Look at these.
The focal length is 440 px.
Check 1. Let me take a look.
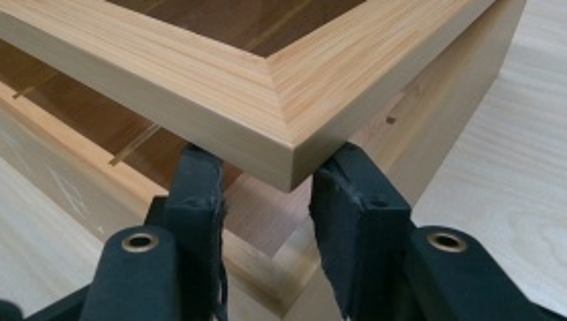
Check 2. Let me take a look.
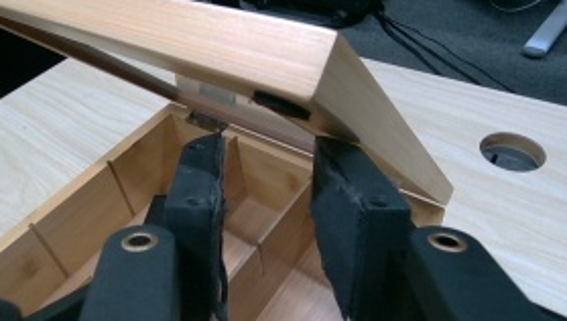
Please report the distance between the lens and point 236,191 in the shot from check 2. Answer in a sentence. Point 236,191 in the shot from check 2 lies at roughly 14.1 inches from the camera.
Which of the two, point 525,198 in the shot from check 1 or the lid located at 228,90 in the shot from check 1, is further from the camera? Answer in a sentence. Measured from the camera, the farther of point 525,198 in the shot from check 1 and the lid located at 228,90 in the shot from check 1 is point 525,198 in the shot from check 1.
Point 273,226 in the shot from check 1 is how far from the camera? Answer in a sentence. The camera is separated from point 273,226 in the shot from check 1 by 8.5 inches.
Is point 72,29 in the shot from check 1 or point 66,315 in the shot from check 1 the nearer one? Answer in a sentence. Looking at point 72,29 in the shot from check 1 and point 66,315 in the shot from check 1, the camera sits closer to point 66,315 in the shot from check 1.
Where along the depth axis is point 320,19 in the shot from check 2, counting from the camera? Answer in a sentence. The camera is separated from point 320,19 in the shot from check 2 by 71.6 inches.
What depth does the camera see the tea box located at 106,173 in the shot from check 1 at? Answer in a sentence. The tea box located at 106,173 in the shot from check 1 sits 5.7 inches from the camera.
